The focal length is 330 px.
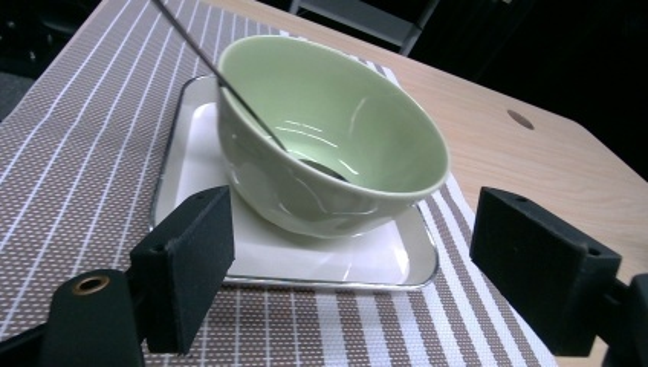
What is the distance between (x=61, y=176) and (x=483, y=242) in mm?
178

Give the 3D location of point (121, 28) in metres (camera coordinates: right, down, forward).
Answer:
(-0.157, -0.120, 0.255)

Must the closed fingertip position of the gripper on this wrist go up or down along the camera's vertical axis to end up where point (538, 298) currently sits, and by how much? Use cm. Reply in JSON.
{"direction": "down", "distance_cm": 1.9}

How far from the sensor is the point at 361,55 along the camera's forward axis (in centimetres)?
42.9

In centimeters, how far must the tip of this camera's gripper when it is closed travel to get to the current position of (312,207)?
2.5

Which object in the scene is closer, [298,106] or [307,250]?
[307,250]

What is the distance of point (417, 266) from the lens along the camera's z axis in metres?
0.192

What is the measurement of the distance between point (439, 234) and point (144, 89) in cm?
22.3

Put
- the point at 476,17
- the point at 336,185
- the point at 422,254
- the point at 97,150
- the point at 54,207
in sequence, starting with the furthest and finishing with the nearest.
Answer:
the point at 476,17 → the point at 422,254 → the point at 97,150 → the point at 54,207 → the point at 336,185

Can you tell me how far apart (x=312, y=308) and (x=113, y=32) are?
24.6 cm

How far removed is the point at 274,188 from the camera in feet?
0.438

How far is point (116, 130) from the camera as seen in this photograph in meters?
0.183

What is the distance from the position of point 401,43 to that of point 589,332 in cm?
225.9

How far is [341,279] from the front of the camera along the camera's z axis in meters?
0.173

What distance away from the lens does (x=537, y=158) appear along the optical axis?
1.409 ft

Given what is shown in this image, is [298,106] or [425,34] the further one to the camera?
[425,34]

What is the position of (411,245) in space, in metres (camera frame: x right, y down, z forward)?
(0.054, 0.038, 0.204)

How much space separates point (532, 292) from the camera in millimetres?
77

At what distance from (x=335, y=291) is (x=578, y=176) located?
17.32 inches

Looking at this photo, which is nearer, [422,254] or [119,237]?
[119,237]

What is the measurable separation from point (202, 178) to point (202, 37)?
175 millimetres

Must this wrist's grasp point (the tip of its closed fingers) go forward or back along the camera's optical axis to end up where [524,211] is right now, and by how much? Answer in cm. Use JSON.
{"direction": "back", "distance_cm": 3.3}

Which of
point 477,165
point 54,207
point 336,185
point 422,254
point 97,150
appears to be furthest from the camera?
point 477,165

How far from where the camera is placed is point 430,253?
192 mm

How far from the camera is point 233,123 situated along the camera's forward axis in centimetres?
12.8

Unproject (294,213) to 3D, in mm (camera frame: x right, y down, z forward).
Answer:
(-13, 12, 140)

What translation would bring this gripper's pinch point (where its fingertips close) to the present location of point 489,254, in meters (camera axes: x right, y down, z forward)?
(0.036, 0.012, -0.022)
